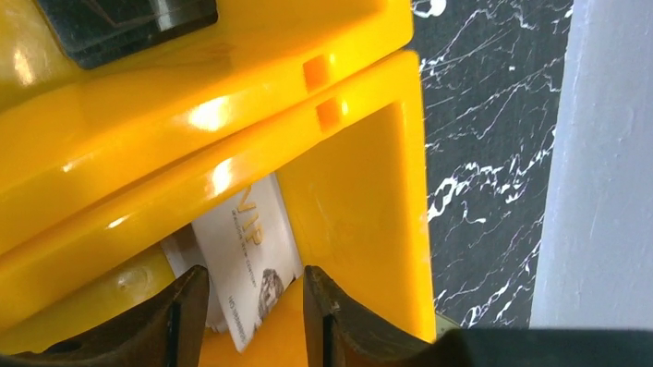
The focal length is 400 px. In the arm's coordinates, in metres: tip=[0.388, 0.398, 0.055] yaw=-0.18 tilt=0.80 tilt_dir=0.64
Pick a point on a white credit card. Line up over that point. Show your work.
White credit card: pixel (242, 230)
Where the gripper would land: (229, 258)
Gap right in the image ~ 0.010 m
Gap up in the image ~ 0.009 m
Image right, in the arm's axes = (cos(yaw), sin(yaw)) = (cos(-0.18), sin(-0.18)) = (0.984, -0.179)
Image up, in the arm's axes = (-sin(yaw), cos(yaw)) = (0.179, 0.984)
Move = gap right * image right + gap up * image up = 0.010 * (0.984, -0.179) + 0.009 * (0.179, 0.984) = (0.011, 0.007) m
Goal = tip + move = (0.388, 0.398) + (0.011, 0.007) = (0.399, 0.405) m
Distance to move = sqrt(0.011**2 + 0.007**2) = 0.013 m
Lined up before moving (within 0.02 m)? 0.013 < 0.02, so yes
